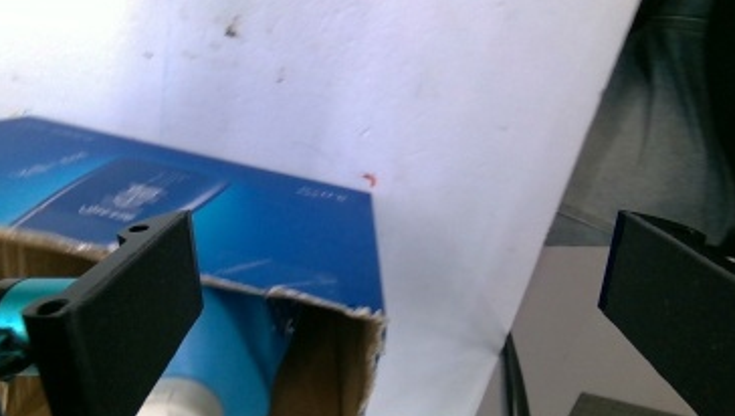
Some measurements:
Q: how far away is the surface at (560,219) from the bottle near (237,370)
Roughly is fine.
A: about 37 centimeters
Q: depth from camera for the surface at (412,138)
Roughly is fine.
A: about 32 centimeters
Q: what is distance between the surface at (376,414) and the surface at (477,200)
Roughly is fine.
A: about 22 centimeters
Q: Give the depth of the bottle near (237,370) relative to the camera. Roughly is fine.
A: about 17 centimeters
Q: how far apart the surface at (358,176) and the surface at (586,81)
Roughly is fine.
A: about 17 centimeters
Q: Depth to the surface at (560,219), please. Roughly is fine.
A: about 44 centimeters
